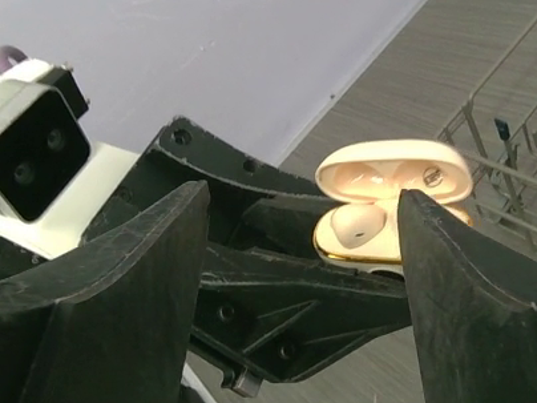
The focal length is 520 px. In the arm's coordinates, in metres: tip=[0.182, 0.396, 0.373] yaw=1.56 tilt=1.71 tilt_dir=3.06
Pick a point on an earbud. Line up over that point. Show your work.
Earbud: at (356, 224)
Going straight down, the gripper lands at: (349, 263)
Offset right in the picture ≈ 0.006 m
Offset up in the picture ≈ 0.009 m
Picture right, in the arm's axes = (cos(yaw), sin(yaw)) = (cos(1.56), sin(1.56)) = (0.011, 1.000)
Picture up, in the arm's axes = (-sin(yaw), cos(yaw)) = (-1.000, 0.011)
Move = offset right * picture right + offset up * picture up = 0.006 * (0.011, 1.000) + 0.009 * (-1.000, 0.011) = (-0.009, 0.006) m
Target = tip + move = (0.182, 0.396) + (-0.009, 0.006) = (0.173, 0.402) m
Distance to move = sqrt((-0.009)^2 + 0.006^2) = 0.011 m
Lined up to begin with (within 0.02 m)? 0.011 < 0.02, so yes
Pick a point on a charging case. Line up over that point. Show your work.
Charging case: at (366, 174)
Going straight down, the gripper lands at: (349, 263)
Offset right in the picture ≈ 0.013 m
Offset up in the picture ≈ 0.024 m
Picture right, in the arm's axes = (cos(yaw), sin(yaw)) = (cos(1.56), sin(1.56)) = (0.011, 1.000)
Picture up, in the arm's axes = (-sin(yaw), cos(yaw)) = (-1.000, 0.011)
Move = offset right * picture right + offset up * picture up = 0.013 * (0.011, 1.000) + 0.024 * (-1.000, 0.011) = (-0.024, 0.013) m
Target = tip + move = (0.182, 0.396) + (-0.024, 0.013) = (0.158, 0.409) m
Distance to move = sqrt((-0.024)^2 + 0.013^2) = 0.027 m
Lined up to begin with (within 0.02 m)? 0.027 >= 0.02, so no
